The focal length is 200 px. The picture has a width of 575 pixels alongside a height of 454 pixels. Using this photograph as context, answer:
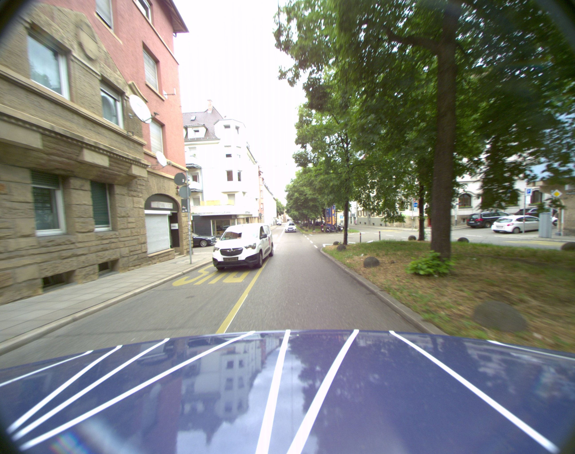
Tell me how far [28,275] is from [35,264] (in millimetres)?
281

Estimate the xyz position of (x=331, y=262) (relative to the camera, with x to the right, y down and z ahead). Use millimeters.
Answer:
(1901, 1487, 8932)

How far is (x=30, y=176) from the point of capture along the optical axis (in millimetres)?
5120

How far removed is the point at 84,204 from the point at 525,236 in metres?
26.5

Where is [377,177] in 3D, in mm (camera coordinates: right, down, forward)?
(4399, -2587, 10019)

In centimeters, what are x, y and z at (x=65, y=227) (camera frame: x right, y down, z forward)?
(-655, -4, 593)

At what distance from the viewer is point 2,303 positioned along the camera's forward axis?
4450 millimetres

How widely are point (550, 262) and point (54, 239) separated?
1387cm

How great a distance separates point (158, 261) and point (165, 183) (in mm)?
4029

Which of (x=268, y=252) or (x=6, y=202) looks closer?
(x=6, y=202)

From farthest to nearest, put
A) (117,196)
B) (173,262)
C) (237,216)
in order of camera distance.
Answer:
1. (237,216)
2. (173,262)
3. (117,196)

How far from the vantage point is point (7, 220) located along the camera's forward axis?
461 cm

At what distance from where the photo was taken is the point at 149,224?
953 cm

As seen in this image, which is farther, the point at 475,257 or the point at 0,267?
the point at 475,257

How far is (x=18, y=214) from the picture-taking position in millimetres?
4785

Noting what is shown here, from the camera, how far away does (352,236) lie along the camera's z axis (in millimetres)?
21294

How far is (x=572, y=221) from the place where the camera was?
13.2m

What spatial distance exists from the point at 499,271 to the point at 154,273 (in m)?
11.0

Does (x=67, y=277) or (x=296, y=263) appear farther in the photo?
(x=296, y=263)

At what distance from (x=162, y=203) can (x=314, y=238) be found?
1456 cm

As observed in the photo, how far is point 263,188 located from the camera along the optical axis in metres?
50.9

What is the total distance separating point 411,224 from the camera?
30.7 metres

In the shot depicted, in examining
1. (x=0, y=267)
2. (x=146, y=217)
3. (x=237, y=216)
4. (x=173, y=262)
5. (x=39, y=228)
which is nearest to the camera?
(x=0, y=267)
